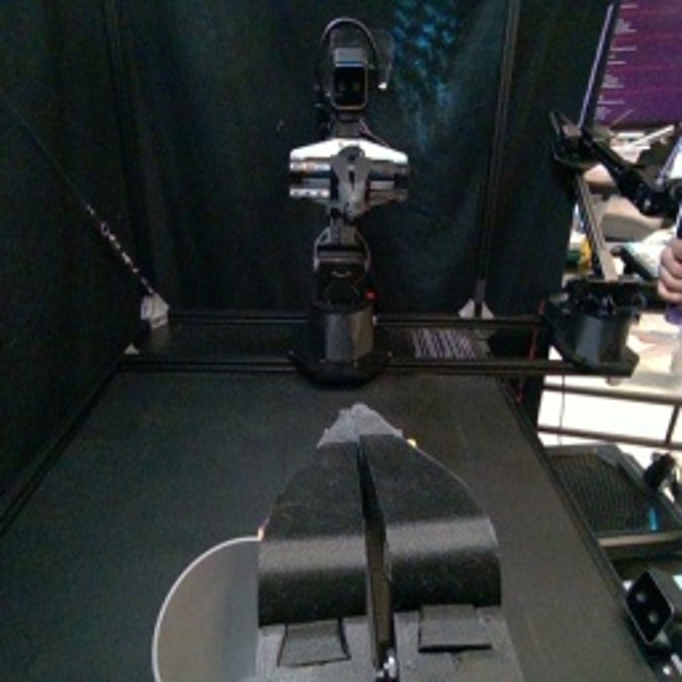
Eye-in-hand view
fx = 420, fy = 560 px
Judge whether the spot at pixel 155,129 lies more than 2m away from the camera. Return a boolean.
False
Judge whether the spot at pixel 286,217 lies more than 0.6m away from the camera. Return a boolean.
True
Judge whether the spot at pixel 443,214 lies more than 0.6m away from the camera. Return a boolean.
True
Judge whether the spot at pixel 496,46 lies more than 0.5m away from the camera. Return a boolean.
True
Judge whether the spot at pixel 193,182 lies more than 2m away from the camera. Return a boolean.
False
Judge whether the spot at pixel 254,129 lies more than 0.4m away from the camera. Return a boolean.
True
